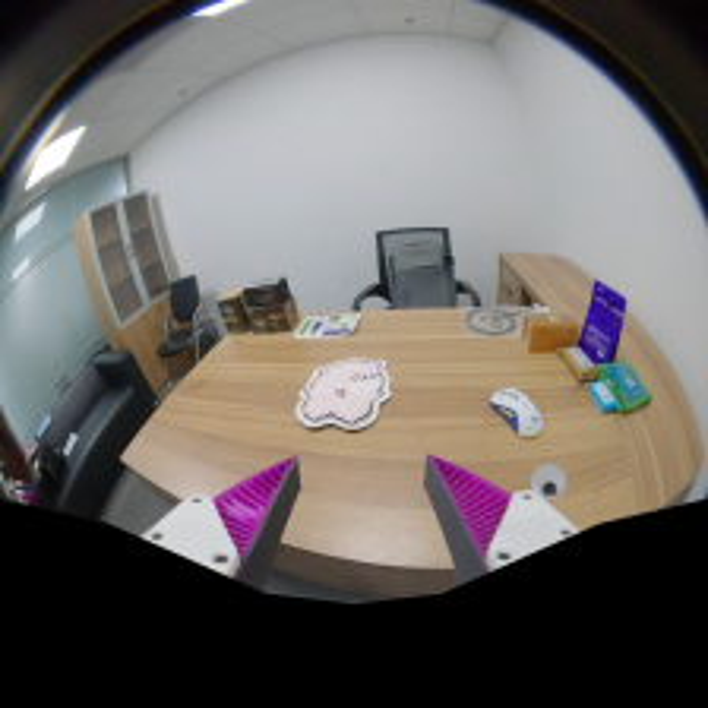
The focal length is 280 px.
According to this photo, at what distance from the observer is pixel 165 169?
166.0cm

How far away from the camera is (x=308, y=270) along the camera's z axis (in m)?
2.023

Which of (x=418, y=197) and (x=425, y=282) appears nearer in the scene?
(x=425, y=282)

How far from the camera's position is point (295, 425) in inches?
20.86

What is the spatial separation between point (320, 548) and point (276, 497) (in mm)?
288

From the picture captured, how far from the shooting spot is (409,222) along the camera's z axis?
1.661m

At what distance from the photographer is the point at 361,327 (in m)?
0.835

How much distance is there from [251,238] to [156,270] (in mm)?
1069

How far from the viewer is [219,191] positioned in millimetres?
1755

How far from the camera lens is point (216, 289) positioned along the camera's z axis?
2.312 m

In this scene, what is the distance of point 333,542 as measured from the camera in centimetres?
31.8

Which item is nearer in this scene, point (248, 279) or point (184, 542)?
point (184, 542)

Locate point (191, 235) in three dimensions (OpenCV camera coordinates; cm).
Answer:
(-149.2, -107.7, 203.2)

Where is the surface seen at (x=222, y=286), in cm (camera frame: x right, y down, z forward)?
(-120.2, -61.5, 227.4)

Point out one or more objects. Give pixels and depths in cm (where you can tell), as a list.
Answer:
- wooden table [412, 428]: 47.5 cm
- purple-and-white upright box [598, 317]
- wooden cabinet [131, 254]: 166.7 cm
- teal box [621, 390]
- black office chair [415, 267]: 134.7 cm

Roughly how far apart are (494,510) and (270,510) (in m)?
0.091

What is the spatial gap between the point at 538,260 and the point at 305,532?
155.2 cm

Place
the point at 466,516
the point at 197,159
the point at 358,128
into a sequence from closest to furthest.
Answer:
the point at 466,516 → the point at 358,128 → the point at 197,159
